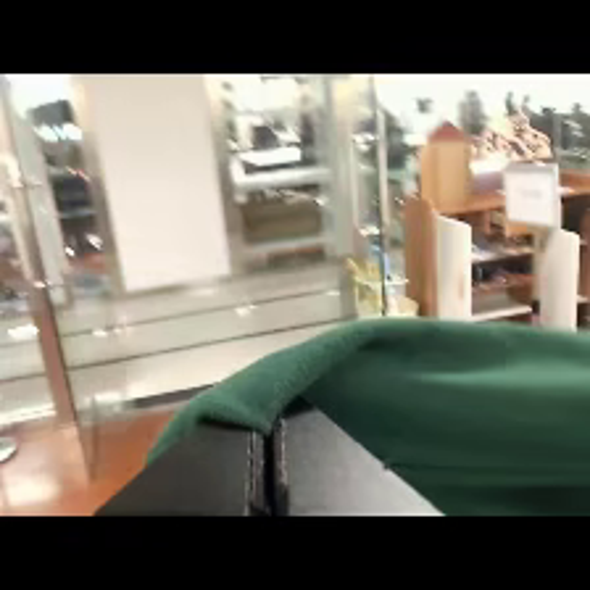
Looking through the camera, the spot at <46, 417> is about 8 feet away.
